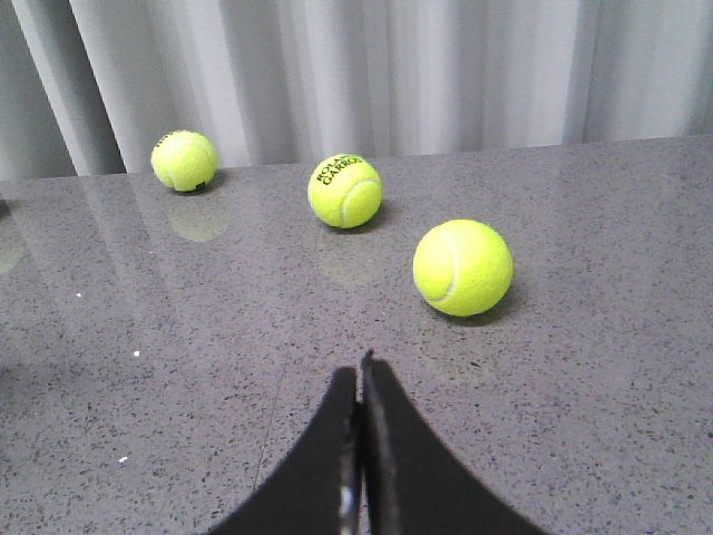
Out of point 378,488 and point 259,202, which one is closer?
point 378,488

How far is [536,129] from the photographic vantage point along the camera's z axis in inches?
25.76

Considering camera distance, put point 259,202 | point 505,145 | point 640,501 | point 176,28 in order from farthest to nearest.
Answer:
point 505,145
point 176,28
point 259,202
point 640,501

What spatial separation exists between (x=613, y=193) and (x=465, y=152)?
0.655 feet

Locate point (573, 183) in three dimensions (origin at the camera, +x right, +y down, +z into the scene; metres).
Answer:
(0.219, -0.071, 0.549)

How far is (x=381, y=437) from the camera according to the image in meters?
0.084

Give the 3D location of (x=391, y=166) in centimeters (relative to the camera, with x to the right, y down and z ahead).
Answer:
(4.5, -10.1, 63.3)

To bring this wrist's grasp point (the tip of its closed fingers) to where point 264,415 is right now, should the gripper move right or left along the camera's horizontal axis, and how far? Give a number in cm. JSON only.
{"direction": "left", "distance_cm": 5.6}

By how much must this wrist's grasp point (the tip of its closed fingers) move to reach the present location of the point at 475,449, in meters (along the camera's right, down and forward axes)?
(0.062, 0.072, 0.177)

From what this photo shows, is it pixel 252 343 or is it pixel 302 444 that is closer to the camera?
pixel 302 444

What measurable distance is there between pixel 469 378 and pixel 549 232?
0.193 m

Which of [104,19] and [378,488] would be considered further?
[104,19]

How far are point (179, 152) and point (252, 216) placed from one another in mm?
111

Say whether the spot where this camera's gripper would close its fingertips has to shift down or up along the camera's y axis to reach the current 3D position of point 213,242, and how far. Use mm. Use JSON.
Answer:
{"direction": "up", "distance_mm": 43}

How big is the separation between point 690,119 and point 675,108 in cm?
2.3

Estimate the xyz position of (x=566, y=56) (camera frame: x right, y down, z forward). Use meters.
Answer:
(0.232, -0.216, 0.602)

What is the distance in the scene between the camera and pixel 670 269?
1.354 feet

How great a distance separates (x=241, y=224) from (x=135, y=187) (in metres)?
0.185

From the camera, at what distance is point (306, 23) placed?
1.979 ft

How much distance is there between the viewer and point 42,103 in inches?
27.59

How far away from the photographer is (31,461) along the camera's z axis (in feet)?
1.030

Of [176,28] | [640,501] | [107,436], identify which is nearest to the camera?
[640,501]

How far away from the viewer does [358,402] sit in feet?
0.315

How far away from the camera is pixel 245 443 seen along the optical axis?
31.1 cm

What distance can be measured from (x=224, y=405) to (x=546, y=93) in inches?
19.71

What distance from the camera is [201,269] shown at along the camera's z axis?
475 millimetres

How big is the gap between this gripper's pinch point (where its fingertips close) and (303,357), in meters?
0.255
